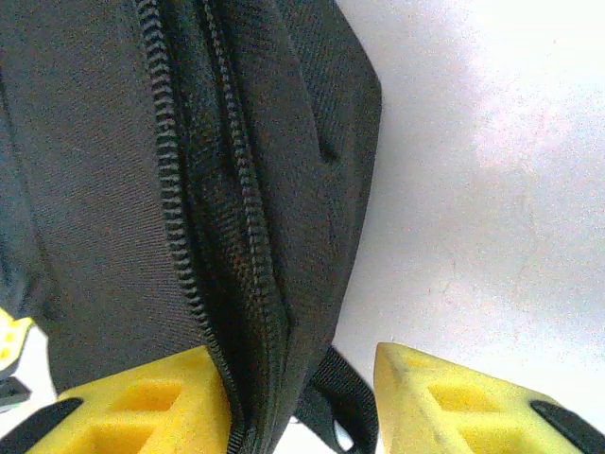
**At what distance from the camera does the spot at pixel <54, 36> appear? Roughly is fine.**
5 in

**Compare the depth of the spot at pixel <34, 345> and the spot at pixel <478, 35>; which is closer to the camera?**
The spot at pixel <478, 35>

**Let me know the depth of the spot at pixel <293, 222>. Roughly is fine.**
3 in

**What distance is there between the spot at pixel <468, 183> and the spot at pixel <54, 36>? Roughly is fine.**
6 in

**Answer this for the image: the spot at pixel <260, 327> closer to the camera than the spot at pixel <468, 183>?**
Yes

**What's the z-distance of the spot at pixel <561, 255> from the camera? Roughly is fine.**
4 in

